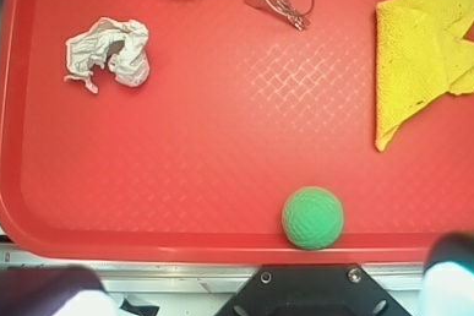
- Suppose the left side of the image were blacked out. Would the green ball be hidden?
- No
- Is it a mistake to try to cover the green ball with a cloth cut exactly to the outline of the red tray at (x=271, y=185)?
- No
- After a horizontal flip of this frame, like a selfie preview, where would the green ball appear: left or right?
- Left
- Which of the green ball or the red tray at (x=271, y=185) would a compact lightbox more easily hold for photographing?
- The green ball
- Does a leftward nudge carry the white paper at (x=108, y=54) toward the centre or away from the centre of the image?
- Away from the centre
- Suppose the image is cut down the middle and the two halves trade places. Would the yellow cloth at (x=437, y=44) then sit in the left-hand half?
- Yes
